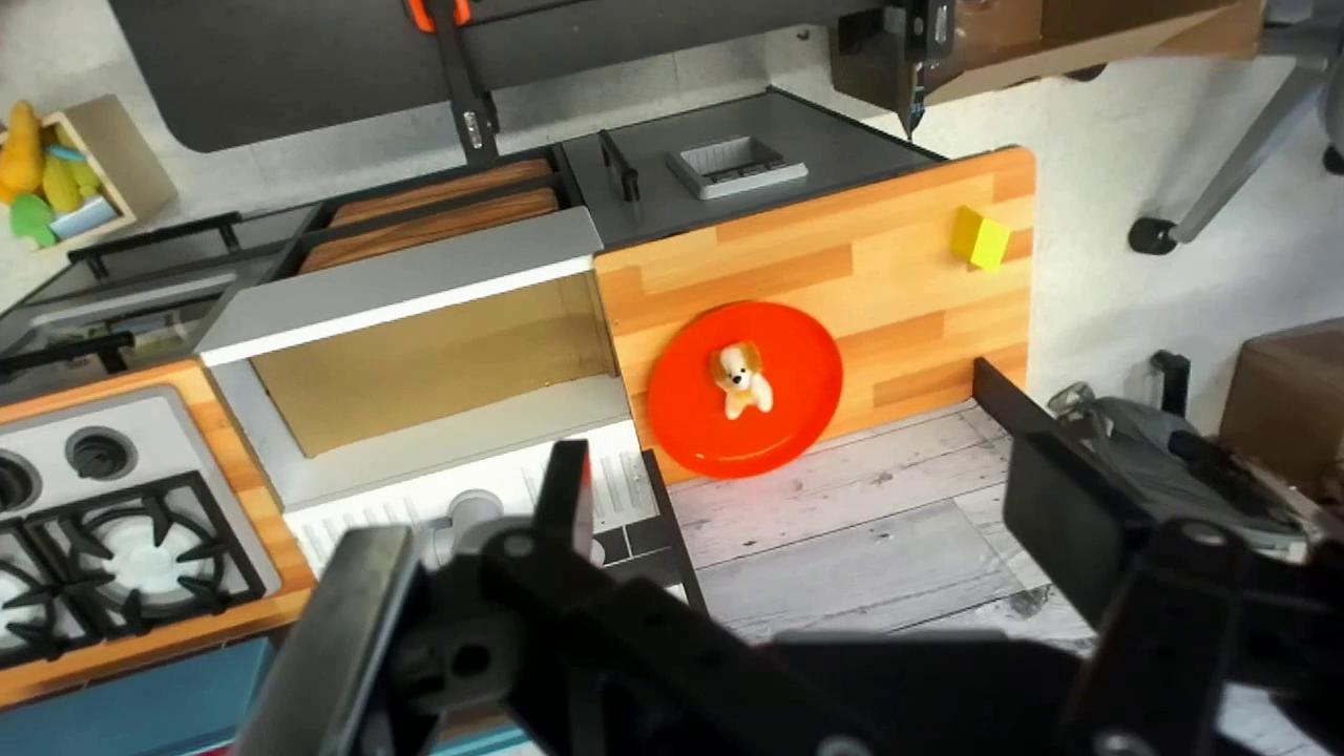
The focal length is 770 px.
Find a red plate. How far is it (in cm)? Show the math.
Position in the image: (681, 419)
Endpoints: (646, 413), (842, 364)
Size in pixels = sqrt((842 - 646)**2 + (413 - 364)**2) = 202 px
Physical size ~ 18.7 cm
Distance = focal length * physical size / size in pixels = 770 * 18.7 / 202 = 71.3 cm
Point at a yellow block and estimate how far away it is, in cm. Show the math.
Position in the image: (981, 237)
Endpoints: (952, 228), (1004, 253)
Size in pixels = sqrt((1004 - 952)**2 + (253 - 228)**2) = 58 px
Physical size ~ 4.9 cm
Distance = focal length * physical size / size in pixels = 770 * 4.9 / 58 = 65.1 cm
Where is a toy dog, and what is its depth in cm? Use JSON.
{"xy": [740, 379], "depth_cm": 67.4}
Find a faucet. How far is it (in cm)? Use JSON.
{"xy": [475, 510], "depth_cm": 70.7}
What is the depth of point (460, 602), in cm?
11.2
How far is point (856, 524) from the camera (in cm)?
65.8
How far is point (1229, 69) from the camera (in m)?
1.205
